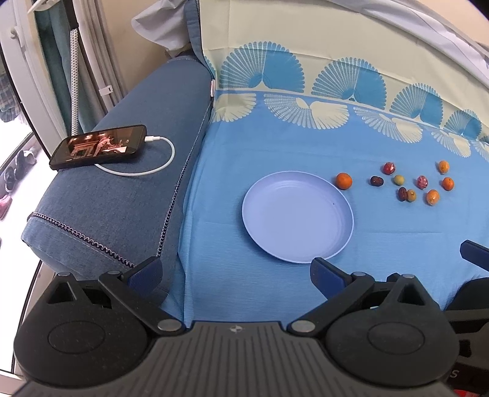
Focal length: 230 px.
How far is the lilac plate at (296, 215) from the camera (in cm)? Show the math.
True span: about 19.9 cm
Edge pixels: (243, 199), (351, 235)
Apparent span = sqrt((351 - 243)^2 + (235 - 199)^2) = 114 px
Depth = focal length * true span / apparent span = 230 * 19.9 / 114 = 40.1 cm
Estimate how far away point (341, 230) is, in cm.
36.8
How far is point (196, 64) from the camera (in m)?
0.59
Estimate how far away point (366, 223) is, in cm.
38.7
